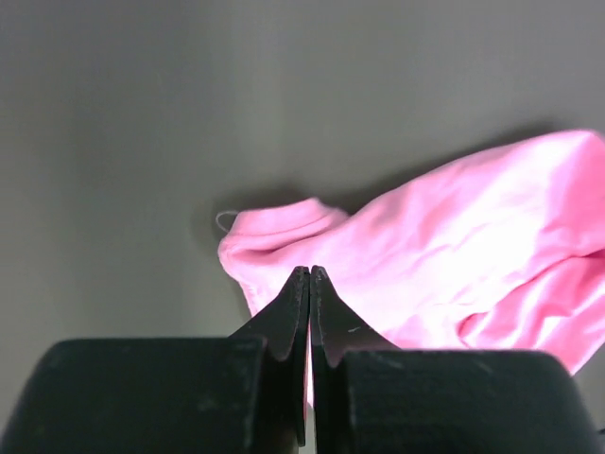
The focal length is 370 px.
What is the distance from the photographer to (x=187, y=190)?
25.9cm

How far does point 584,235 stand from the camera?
336 mm

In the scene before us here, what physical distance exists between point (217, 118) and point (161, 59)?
5.0 centimetres

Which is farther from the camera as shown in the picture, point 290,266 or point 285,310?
point 290,266

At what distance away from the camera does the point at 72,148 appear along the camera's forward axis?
0.754 feet

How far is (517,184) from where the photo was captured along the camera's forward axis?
1.046ft

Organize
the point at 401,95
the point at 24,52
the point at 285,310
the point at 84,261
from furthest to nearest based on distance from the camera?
the point at 401,95 > the point at 84,261 > the point at 24,52 > the point at 285,310

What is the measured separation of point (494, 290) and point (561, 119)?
178 mm

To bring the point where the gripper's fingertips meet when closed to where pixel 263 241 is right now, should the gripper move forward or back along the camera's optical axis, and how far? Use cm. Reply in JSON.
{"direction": "forward", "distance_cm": 10.8}

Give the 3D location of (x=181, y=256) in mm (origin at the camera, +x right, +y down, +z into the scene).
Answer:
(-92, 21, 269)

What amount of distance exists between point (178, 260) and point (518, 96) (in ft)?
1.064

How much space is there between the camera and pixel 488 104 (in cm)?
32.2

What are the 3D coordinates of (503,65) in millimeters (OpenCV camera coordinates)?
(170, -140, 316)

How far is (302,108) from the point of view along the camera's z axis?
0.270 metres

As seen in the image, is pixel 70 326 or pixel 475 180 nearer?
pixel 70 326

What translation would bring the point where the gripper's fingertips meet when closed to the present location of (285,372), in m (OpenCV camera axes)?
(-0.004, -0.001, -0.103)

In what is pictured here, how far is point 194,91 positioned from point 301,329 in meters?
0.209

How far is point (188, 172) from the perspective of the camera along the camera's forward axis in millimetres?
256

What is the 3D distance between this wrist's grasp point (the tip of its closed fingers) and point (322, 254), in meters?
0.113

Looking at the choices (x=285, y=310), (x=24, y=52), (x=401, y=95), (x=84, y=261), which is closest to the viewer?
(x=285, y=310)

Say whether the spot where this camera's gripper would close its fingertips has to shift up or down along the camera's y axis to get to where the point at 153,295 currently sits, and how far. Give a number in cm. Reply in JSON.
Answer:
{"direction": "down", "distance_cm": 3.1}

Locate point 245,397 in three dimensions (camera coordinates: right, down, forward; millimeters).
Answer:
(-6, 16, 35)

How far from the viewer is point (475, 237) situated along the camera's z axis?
0.319 m

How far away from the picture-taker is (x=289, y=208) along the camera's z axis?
25.7cm

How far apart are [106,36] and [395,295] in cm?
27.5

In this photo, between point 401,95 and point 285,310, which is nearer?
point 285,310

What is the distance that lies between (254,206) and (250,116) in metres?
0.065
